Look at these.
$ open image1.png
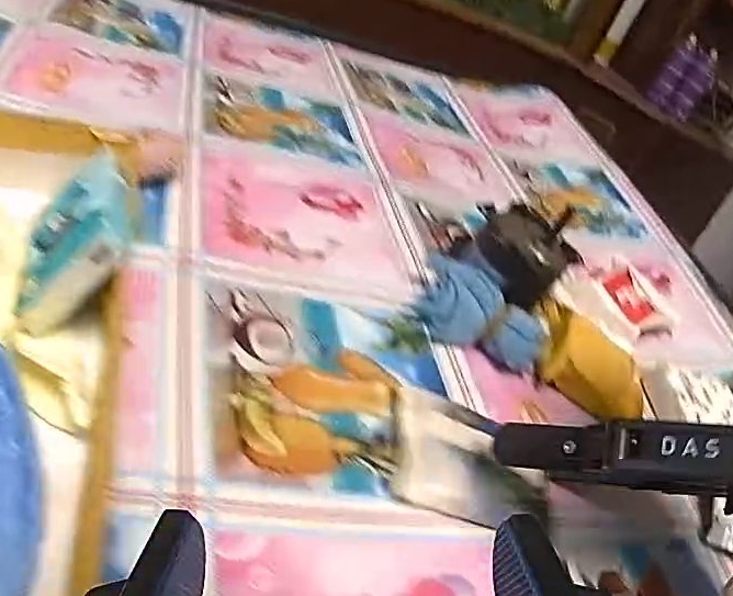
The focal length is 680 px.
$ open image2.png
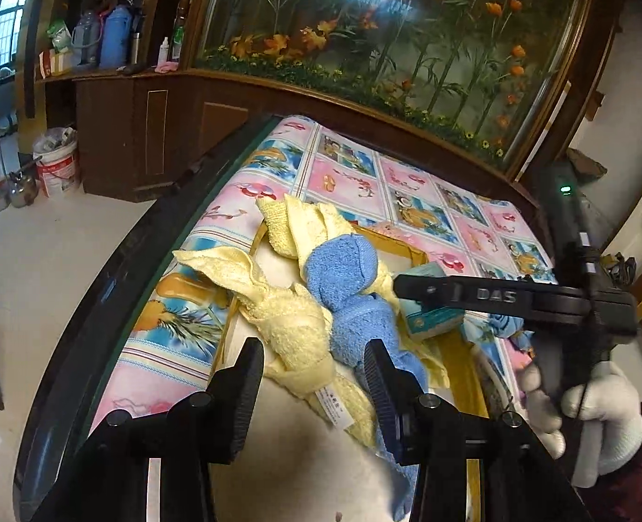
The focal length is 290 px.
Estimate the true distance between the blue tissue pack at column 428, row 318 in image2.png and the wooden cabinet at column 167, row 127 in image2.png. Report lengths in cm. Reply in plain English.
The distance separating the blue tissue pack at column 428, row 318 in image2.png and the wooden cabinet at column 167, row 127 in image2.png is roughly 149.1 cm.
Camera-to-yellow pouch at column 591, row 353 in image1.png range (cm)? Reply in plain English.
The image puts the yellow pouch at column 591, row 353 in image1.png at a depth of 38.9 cm.
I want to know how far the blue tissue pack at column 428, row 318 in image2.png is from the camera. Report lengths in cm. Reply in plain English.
The estimated depth of the blue tissue pack at column 428, row 318 in image2.png from the camera is 22.4 cm.
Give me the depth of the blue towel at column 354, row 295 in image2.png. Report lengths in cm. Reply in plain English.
The blue towel at column 354, row 295 in image2.png has a depth from the camera of 22.4 cm.
